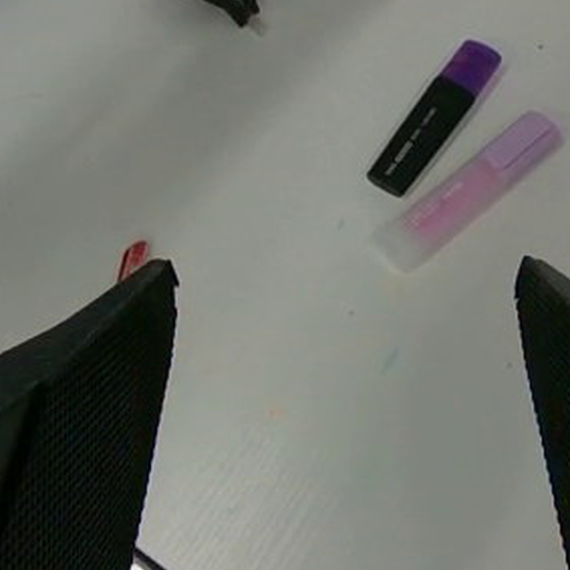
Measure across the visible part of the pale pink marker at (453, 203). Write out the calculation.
Real size ≈ 11.4 cm
Endpoints: (387, 256), (553, 125)
Size in pixels = √((553 − 387)² + (256 − 125)²) = 211 px
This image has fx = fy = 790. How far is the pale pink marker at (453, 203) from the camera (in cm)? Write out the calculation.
Distance from the camera = focal length × real size / size in pixels = 790 × 11.4 / 211 = 42.7 cm
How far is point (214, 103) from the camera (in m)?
0.479
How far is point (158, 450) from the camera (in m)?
0.379
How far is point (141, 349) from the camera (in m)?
0.126
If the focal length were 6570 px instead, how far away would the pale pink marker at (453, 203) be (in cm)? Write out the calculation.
Distance from the camera = focal length × real size / size in pixels = 6570 × 11.4 / 211 = 355.0 cm
